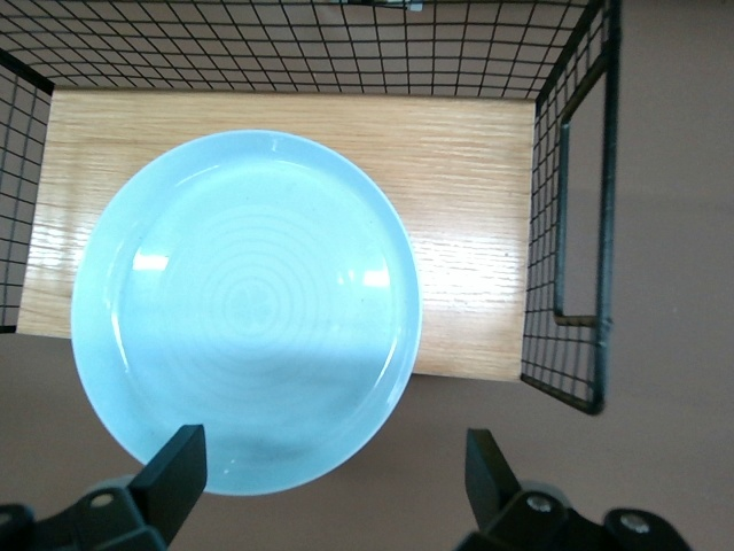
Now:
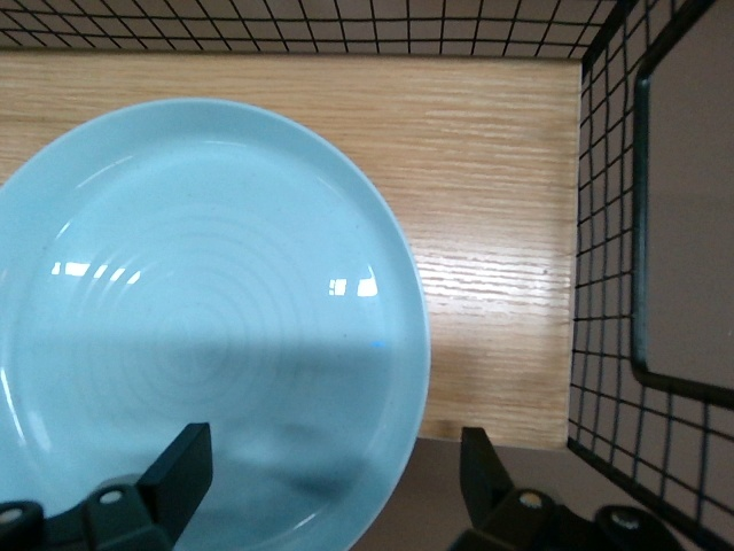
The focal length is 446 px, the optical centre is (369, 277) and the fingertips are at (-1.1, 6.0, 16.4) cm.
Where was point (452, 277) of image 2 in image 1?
[439, 258]
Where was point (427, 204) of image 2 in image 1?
[421, 206]
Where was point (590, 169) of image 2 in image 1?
[538, 181]
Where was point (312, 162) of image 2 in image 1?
[338, 175]
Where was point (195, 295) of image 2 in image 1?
[253, 272]
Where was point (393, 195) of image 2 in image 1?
[397, 199]
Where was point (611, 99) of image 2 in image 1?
[549, 133]
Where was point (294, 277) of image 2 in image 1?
[325, 259]
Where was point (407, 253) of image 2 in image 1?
[408, 243]
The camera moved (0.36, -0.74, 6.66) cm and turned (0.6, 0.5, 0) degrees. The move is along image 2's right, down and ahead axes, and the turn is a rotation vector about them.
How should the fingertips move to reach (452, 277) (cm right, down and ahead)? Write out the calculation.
Same point in image 1: (439, 258)
Lens distortion: small
With the camera's turn undone = (439, 258) rotated by (-0.6, -0.5, 0) degrees = (435, 263)
Parallax in x = 435 − 452 = -17 px
Pixels from centre = 435 − 369 = 66 px
Depth = (focal length × move right − pixels from centre × move ahead) / parallax = (446 × 0.36 − 66 × 6.66) / (-17) = (160.56 − 439.56) / (-17) = -279 / (-17) = 16.4 cm
Right of the camera = (x − centre x) × depth / focal length = (452 − 369) × 16.4 / 446 = 3.1 cm
Down from the camera = (y − centre y) × depth / focal length = (277 − 277) × 16.4 / 446 = 0.0 cm
Offset = (right, down, depth) − fingertips = (3.1, 0.0, 16.4) − (-1.1, 6.0, 16.4) = (4.2, -6.0, 0.0) cm
Between the fingers? no
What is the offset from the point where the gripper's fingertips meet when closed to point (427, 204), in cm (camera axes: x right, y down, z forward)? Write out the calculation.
Same point in image 1: (421, 206)
Lens distortion: small, but the parallax is too slight for a reliable depth
Estimated depth ≈ 17.6 cm
Right of the camera = (x − centre x) × depth / focal length = (427 − 369) × 17.6 / 446 = 2.3 cm
Down from the camera = (y − centre y) × depth / focal length = (204 − 277) × 17.6 / 446 = -2.9 cm
Offset = (right, down, depth) − fingertips = (2.3, -2.9, 17.6) − (-1.1, 6.0, 16.4) = (3.4, -8.9, 1.2) cm
Between the fingers? no
